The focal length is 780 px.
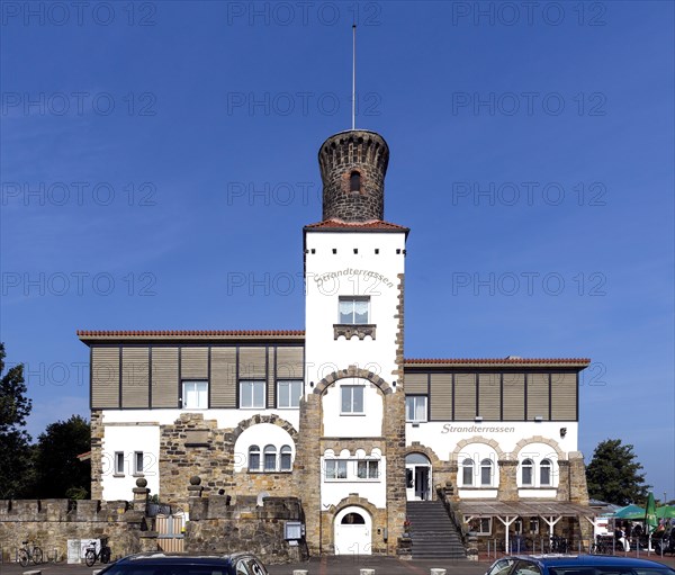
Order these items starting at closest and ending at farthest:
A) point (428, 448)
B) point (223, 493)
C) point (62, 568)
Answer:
point (62, 568) → point (223, 493) → point (428, 448)

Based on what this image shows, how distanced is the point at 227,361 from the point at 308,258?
276 inches

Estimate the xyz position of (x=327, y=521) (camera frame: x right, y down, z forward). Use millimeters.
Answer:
(-379, 9268, 30781)

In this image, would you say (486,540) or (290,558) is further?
(486,540)

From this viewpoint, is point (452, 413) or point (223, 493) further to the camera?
point (452, 413)

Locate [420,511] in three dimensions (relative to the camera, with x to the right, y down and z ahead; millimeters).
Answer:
(3631, 9831, 34125)

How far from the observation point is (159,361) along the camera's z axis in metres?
36.0

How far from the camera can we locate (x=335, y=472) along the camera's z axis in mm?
31203

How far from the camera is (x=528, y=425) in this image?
37594 millimetres

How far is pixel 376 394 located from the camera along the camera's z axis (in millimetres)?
31922

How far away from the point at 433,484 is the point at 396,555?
23.1 feet

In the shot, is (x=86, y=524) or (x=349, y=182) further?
(x=349, y=182)

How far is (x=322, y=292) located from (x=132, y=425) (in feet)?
36.2

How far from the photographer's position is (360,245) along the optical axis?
32.8m

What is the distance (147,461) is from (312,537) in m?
9.09

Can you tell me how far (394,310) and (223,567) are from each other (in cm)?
2372

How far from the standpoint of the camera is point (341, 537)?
101ft

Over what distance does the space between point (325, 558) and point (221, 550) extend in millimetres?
4885

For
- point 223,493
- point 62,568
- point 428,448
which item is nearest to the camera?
point 62,568

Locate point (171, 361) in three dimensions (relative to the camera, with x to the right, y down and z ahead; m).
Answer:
(-7.69, 3.44, 36.00)

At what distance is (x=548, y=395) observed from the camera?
37.8 metres

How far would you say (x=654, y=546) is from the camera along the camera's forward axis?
3366 cm

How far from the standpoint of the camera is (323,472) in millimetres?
31156
